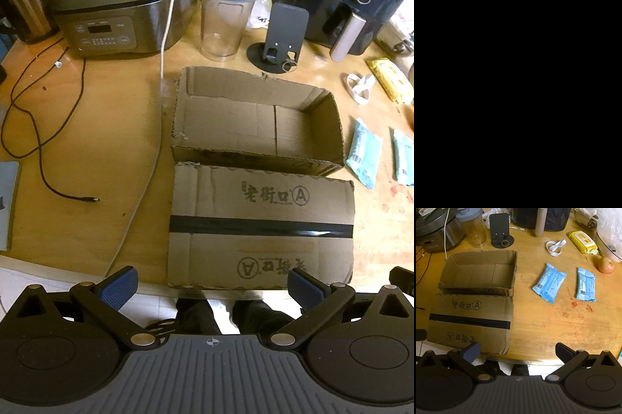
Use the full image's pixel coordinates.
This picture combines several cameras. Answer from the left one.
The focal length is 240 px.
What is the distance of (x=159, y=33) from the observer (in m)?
0.291

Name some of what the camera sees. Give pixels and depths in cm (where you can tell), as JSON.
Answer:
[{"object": "black cable", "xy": [39, 143]}, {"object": "rice cooker", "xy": [115, 28], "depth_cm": 26.0}, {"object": "phone", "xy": [0, 207]}, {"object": "empty open cardboard box", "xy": [258, 127], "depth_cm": 35.4}]

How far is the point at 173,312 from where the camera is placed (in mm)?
957

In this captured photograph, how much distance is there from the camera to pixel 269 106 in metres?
0.362

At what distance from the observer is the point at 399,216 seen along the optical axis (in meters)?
0.361

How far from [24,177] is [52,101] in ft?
0.482

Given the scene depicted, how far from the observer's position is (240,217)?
24.6 cm

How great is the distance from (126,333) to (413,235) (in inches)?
21.62

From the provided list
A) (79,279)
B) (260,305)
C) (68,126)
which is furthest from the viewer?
(260,305)

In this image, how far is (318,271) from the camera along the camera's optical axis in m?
0.244

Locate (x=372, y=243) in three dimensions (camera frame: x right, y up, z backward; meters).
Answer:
(0.294, -0.063, -0.346)

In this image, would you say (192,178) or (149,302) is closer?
(192,178)

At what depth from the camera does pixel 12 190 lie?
0.985 feet

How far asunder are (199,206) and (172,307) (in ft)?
2.809

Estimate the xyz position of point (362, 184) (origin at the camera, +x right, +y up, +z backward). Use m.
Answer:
(0.282, 0.042, -0.362)

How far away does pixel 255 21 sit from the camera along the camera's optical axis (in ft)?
1.250

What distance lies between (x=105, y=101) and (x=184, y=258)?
11.71 inches

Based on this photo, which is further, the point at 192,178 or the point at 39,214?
the point at 39,214
